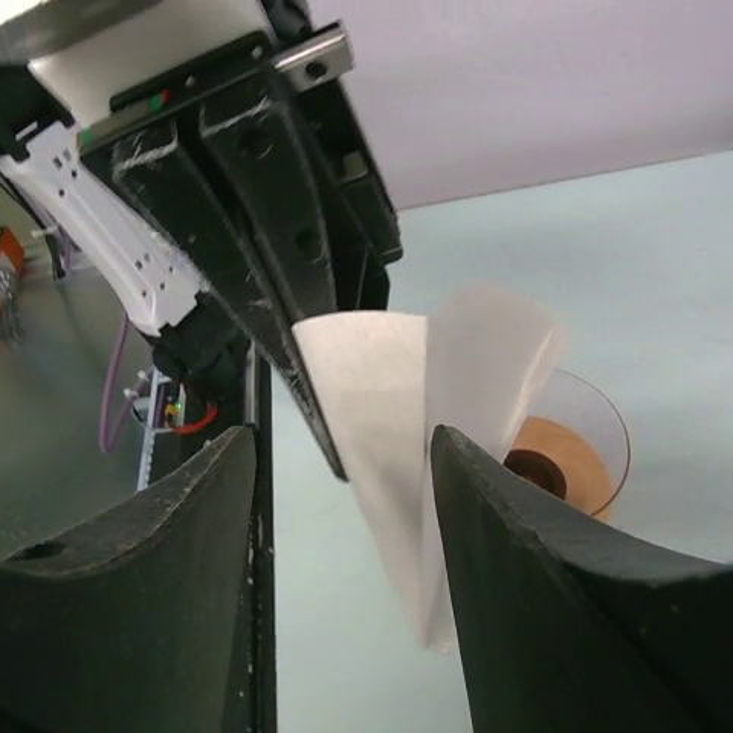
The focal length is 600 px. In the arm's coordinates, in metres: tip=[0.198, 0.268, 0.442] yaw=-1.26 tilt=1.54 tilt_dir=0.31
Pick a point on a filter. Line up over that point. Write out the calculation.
Filter: at (573, 449)
Going straight down, the gripper lands at: (423, 703)
Error right in the image ≈ 0.128 m
Error up in the image ≈ 0.140 m
Image right, in the arm's axes = (cos(yaw), sin(yaw)) = (cos(-1.26), sin(-1.26)) = (0.306, -0.952)
Image up, in the arm's axes = (-sin(yaw), cos(yaw)) = (0.952, 0.306)
Move = error right × image right + error up × image up = 0.128 × (0.306, -0.952) + 0.140 × (0.952, 0.306) = (0.172, -0.079) m
Target = tip + move = (0.198, 0.268) + (0.172, -0.079) = (0.370, 0.189) m
Distance to move = √(0.172² + (-0.079)²) = 0.189 m
Lined up before moving (within 0.02 m)? 0.189 ≥ 0.02, so no
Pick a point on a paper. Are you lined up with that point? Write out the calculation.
Paper: at (393, 374)
Going straight down, the gripper lands at: (423, 703)
Error right in the image ≈ 0.013 m (as if seen from straight overhead; perspective puts the point's pixel left of the landing spot)
Error up in the image ≈ 0.025 m
Image right, in the arm's axes = (cos(yaw), sin(yaw)) = (cos(-1.26), sin(-1.26)) = (0.306, -0.952)
Image up, in the arm's axes = (-sin(yaw), cos(yaw)) = (0.952, 0.306)
Move = error right × image right + error up × image up = 0.013 × (0.306, -0.952) + 0.025 × (0.952, 0.306) = (0.028, -0.005) m
Target = tip + move = (0.198, 0.268) + (0.028, -0.005) = (0.226, 0.263) m
Distance to move = √(0.028² + (-0.005)²) = 0.028 m
Lined up (within 0.02 m)? 0.028 ≥ 0.02, so no
